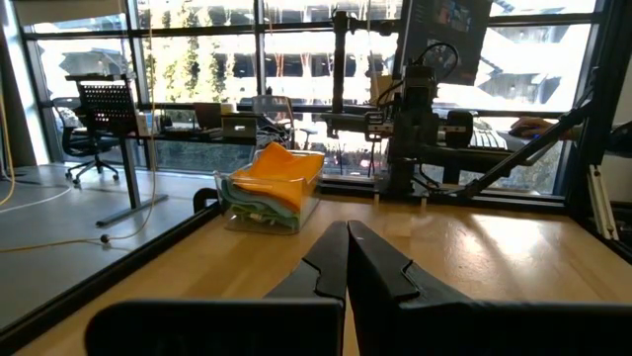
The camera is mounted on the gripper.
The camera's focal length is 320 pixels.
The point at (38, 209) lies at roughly two hundred eighty-three centimetres from the camera.
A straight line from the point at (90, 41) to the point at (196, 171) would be one hundred sixty-four centimetres long.
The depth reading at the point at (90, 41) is three hundred ten centimetres.
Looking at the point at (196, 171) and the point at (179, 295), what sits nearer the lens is the point at (179, 295).
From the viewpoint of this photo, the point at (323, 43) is two hundred fifty centimetres away.
